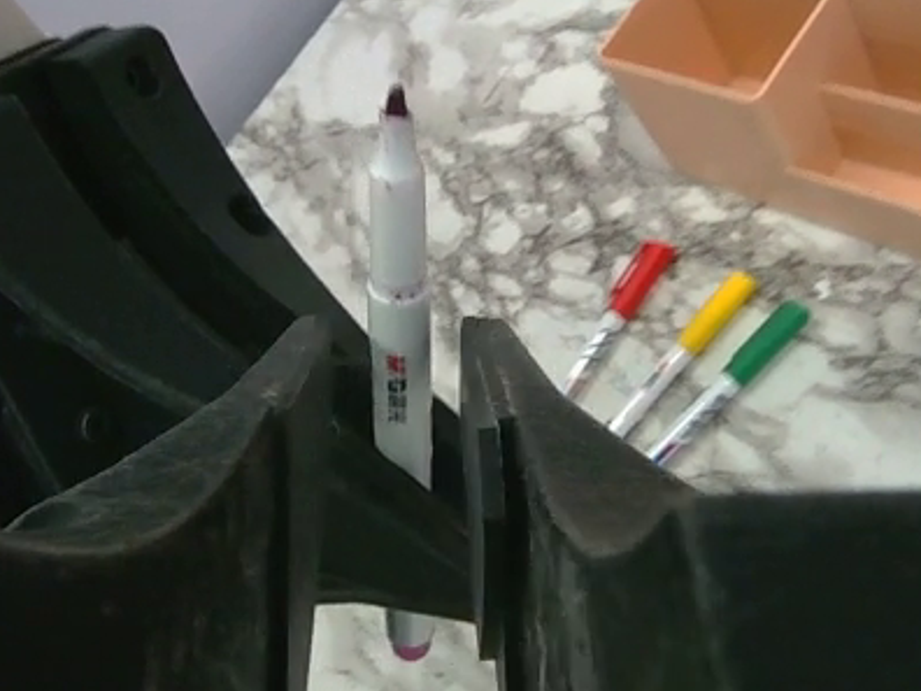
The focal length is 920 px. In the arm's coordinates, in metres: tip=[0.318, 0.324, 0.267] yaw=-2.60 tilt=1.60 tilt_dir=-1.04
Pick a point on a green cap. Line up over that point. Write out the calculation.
Green cap: pixel (789, 319)
Spot straight below the gripper: (806, 683)
Error right in the picture ~ 0.032 m
Error up in the picture ~ 0.129 m
Picture right, in the arm's axes = (cos(yaw), sin(yaw)) = (cos(-2.60), sin(-2.60)) = (-0.857, -0.516)
Picture up, in the arm's axes = (-sin(yaw), cos(yaw)) = (0.516, -0.857)
Move = error right * picture right + error up * picture up = 0.032 * (-0.857, -0.516) + 0.129 * (0.516, -0.857) = (0.039, -0.127) m
New position = tip + move = (0.318, 0.324) + (0.039, -0.127) = (0.357, 0.197) m
Distance to move = sqrt(0.039**2 + (-0.127)**2) = 0.133 m
Lined up to begin with (within 0.02 m)? 0.133 >= 0.02, so no
